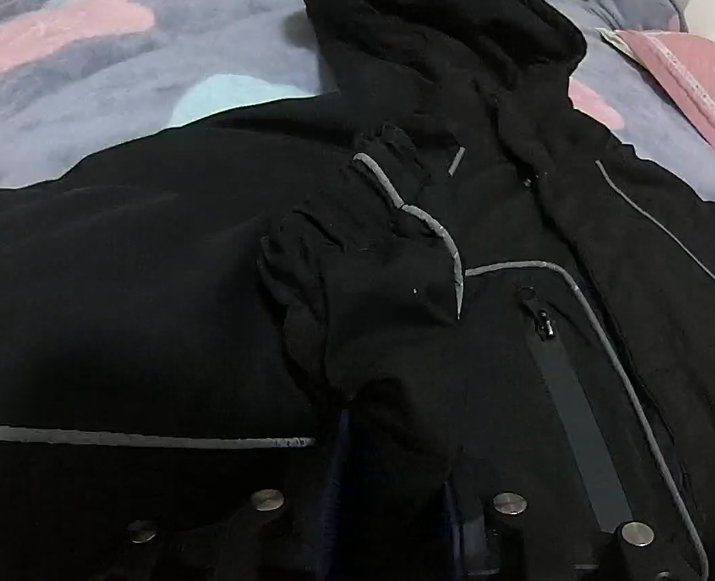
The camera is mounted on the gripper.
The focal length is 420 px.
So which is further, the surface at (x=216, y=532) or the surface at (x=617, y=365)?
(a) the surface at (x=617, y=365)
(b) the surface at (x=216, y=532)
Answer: (a)
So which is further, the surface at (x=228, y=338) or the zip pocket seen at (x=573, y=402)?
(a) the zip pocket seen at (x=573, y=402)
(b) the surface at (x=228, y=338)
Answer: (a)
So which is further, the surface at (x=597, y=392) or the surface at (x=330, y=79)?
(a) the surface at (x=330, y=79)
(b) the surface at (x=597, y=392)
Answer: (a)
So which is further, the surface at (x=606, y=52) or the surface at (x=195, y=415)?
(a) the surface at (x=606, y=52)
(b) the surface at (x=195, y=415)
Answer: (a)
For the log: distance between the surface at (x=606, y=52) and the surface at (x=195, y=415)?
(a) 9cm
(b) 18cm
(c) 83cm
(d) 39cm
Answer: (c)
